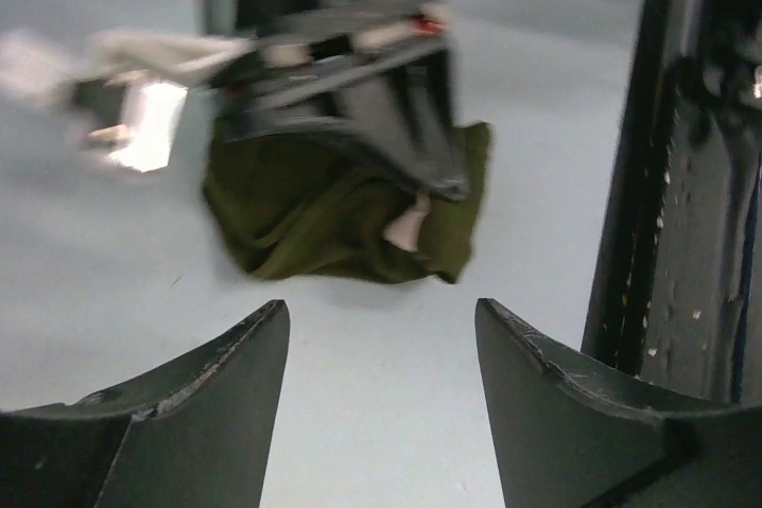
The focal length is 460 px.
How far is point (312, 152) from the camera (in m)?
0.28
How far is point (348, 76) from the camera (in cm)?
17.7
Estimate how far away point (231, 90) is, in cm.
17.1
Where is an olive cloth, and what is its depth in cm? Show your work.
Pixel: (306, 208)
Opposite edges: (209, 207), (481, 202)
Apparent size = √((481 - 209)² + (207 - 202)²) = 272 px
Physical size ≈ 16.6 cm
Distance = focal length × physical size / apparent size = 460 × 16.6 / 272 = 28.1 cm
